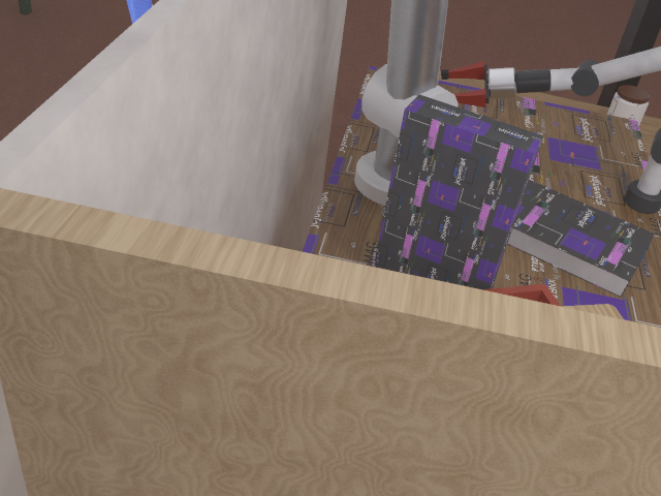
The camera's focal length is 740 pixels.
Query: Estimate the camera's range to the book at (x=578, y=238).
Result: about 1.196 metres
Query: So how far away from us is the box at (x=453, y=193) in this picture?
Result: about 0.969 metres
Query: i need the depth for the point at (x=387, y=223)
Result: about 1.045 metres
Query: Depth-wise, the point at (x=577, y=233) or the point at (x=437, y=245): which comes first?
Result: the point at (x=437, y=245)
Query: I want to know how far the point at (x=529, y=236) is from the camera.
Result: about 1.189 metres
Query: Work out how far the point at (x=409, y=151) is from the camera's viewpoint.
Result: about 0.966 metres
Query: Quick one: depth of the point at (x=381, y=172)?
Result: about 1.265 metres
